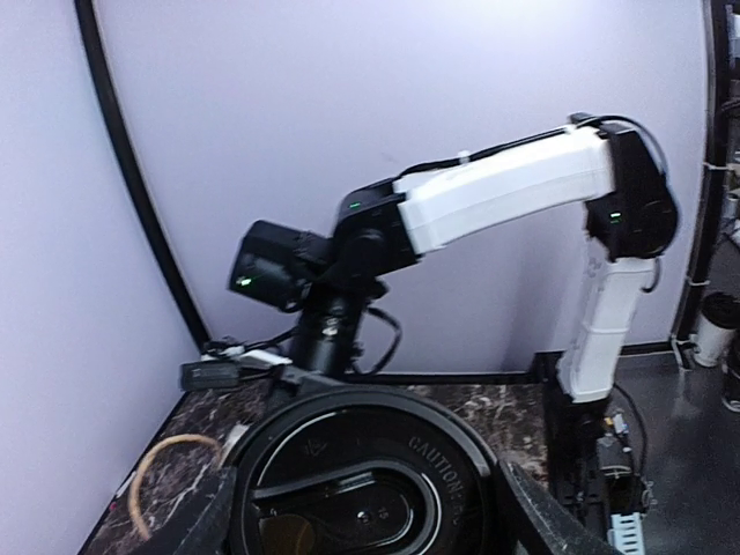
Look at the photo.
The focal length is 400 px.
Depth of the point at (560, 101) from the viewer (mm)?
472 mm
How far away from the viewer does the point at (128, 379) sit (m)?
0.671 m
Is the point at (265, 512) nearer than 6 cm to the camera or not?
no
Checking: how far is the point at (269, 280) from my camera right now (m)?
0.334 m
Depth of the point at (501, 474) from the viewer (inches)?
3.1 in
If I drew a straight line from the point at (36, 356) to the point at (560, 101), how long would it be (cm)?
88.8 cm
